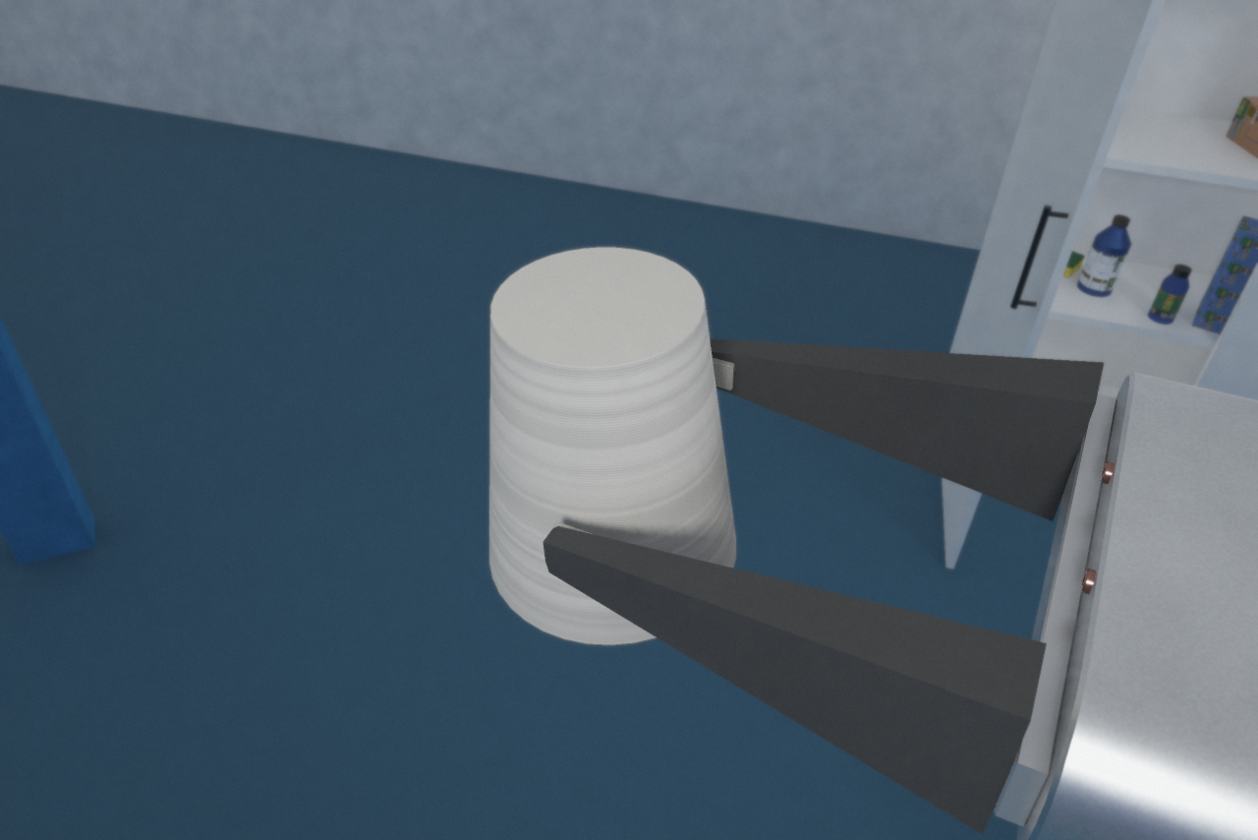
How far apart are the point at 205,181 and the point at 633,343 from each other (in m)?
3.067

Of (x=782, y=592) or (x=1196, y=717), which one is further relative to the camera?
(x=782, y=592)

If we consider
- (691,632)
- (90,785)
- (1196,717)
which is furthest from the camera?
(90,785)

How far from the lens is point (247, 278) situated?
2.507 metres

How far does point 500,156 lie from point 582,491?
9.626ft

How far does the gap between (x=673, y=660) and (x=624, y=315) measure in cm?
148.3

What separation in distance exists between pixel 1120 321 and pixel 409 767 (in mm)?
1531

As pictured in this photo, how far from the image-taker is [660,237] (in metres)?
2.739

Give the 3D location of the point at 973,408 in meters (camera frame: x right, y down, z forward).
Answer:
(0.087, -0.003, 0.243)

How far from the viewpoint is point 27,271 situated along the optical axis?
249.9cm

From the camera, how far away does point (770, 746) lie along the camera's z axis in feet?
4.991

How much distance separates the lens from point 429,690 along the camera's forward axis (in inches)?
62.20

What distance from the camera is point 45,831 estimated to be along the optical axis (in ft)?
4.529

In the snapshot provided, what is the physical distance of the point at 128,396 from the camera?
2.127 m

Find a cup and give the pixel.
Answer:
(601,427)

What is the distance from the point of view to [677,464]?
23.0 cm

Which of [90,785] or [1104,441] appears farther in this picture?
[90,785]

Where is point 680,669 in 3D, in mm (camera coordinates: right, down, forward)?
(87, 420, 1626)
